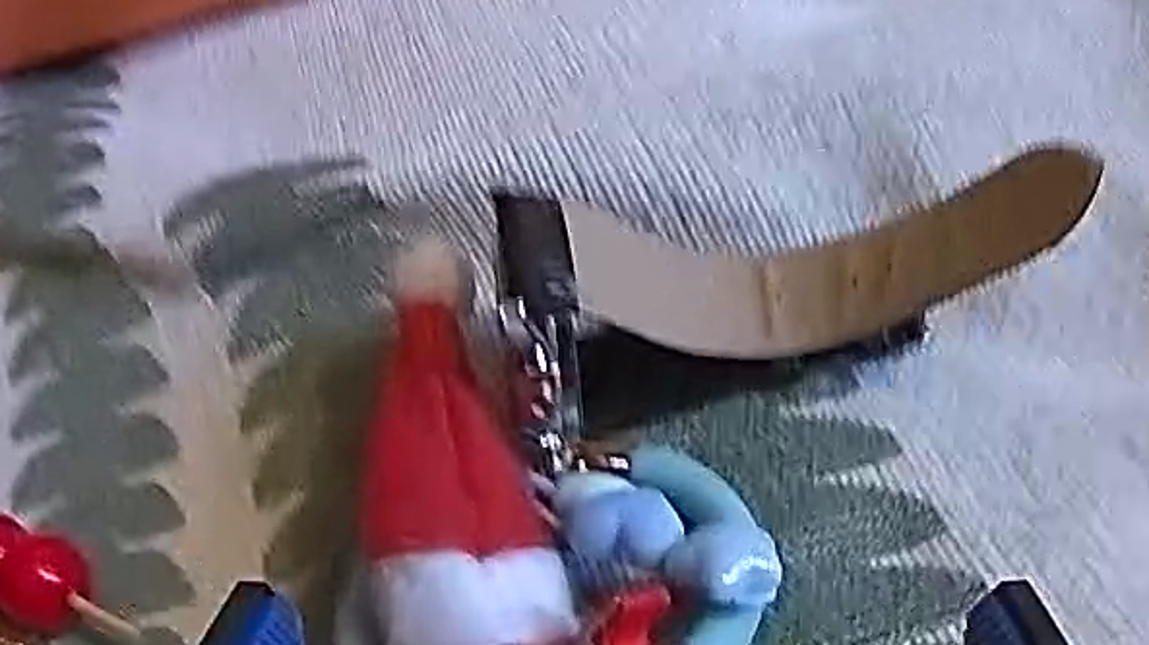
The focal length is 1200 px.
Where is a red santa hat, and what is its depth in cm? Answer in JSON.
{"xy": [469, 589], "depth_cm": 15.3}
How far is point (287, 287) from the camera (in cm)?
23.1
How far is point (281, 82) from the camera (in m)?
0.269
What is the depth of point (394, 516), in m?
0.162
